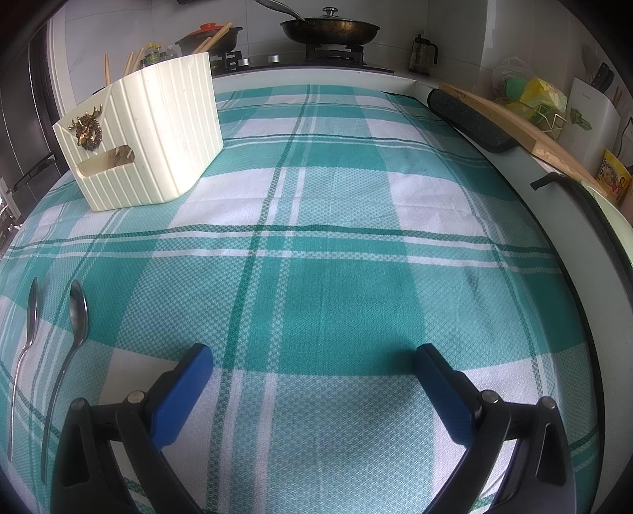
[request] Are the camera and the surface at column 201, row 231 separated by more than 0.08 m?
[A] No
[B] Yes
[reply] [B]
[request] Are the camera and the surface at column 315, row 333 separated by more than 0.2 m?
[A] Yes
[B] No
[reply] [B]
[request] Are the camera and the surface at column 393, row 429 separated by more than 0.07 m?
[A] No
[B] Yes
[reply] [B]
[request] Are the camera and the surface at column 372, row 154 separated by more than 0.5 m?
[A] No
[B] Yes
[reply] [A]
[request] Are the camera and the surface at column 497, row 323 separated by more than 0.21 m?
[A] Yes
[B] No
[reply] [B]
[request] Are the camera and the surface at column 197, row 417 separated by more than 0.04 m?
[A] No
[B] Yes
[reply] [B]
